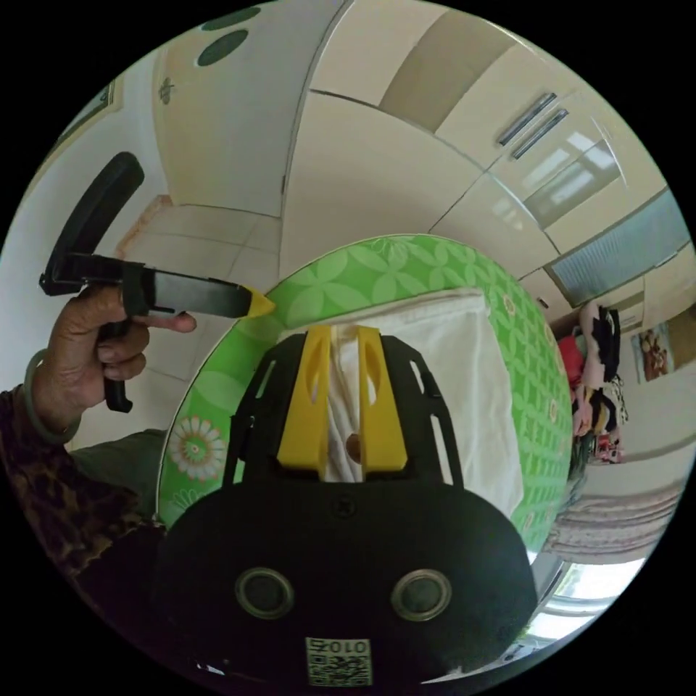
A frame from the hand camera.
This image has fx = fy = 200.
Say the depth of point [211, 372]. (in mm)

165 millimetres.

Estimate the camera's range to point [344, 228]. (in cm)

56.6 centimetres.

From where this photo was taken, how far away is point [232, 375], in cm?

17.1 centimetres.

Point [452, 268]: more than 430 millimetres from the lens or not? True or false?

False.

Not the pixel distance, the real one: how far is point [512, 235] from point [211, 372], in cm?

79.0 centimetres.

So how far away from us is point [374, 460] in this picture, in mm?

60 millimetres.

